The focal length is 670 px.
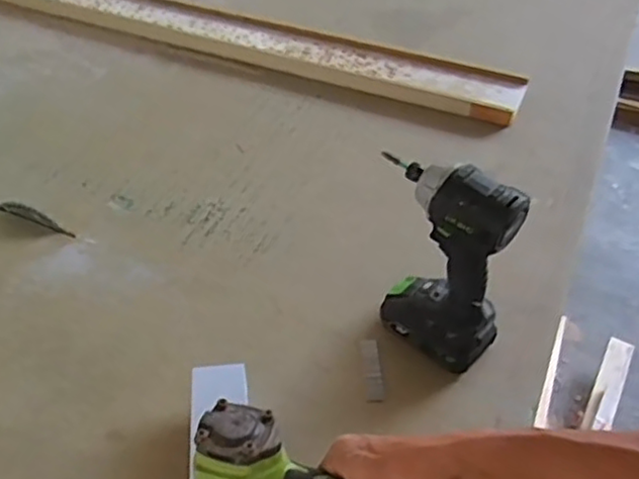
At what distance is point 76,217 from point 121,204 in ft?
0.21

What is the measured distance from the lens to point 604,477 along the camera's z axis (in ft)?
1.33

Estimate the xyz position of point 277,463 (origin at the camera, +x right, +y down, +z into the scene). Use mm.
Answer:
(-29, 156, 468)

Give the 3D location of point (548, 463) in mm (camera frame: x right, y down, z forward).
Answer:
(138, 135, 414)

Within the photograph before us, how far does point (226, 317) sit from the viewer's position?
79.7 cm

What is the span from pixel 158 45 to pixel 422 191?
0.74 m

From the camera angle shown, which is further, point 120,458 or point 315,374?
point 315,374

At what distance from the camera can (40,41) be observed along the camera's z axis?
1221 mm

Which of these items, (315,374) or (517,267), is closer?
(315,374)

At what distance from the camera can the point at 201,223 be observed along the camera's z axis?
90.5cm

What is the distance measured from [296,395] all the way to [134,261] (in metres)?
0.28

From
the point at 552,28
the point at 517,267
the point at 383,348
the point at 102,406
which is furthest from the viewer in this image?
the point at 552,28

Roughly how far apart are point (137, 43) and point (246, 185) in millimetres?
433

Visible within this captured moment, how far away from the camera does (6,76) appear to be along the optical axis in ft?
3.79

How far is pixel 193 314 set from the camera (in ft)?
2.60

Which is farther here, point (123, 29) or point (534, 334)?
point (123, 29)

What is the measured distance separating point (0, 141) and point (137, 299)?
392mm

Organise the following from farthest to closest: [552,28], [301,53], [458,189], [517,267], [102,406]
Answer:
[552,28] > [301,53] > [517,267] > [102,406] > [458,189]

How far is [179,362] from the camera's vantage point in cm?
74.5

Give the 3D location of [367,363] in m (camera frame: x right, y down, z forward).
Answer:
(0.054, 0.140, 0.761)

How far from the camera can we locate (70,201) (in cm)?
92.0

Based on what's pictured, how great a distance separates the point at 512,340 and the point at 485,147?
356 millimetres

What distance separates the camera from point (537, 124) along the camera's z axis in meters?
1.07
